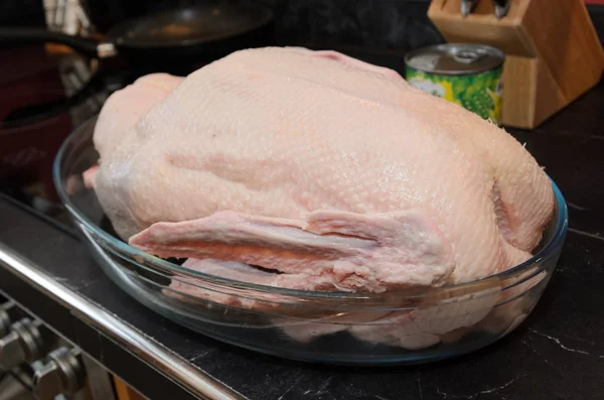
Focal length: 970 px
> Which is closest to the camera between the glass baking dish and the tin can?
The glass baking dish
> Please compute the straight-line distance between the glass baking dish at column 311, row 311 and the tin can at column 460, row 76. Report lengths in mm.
371 mm
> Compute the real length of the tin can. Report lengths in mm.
97 mm
